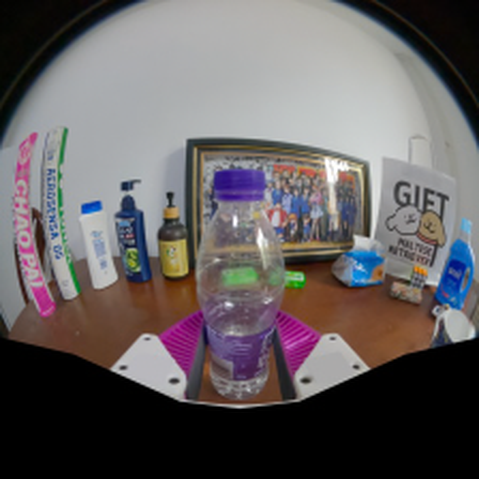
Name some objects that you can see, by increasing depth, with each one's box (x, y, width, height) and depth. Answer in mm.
1. green plastic object: [222, 267, 37, 20], 92 mm
2. white bottle: [79, 201, 39, 88], 307 mm
3. dark blue pump bottle: [115, 180, 37, 102], 349 mm
4. blue tissue pack: [331, 250, 54, 37], 383 mm
5. brown pump bottle: [158, 192, 30, 88], 385 mm
6. green plastic object: [284, 272, 22, 17], 401 mm
7. framed group photo: [186, 139, 184, 128], 515 mm

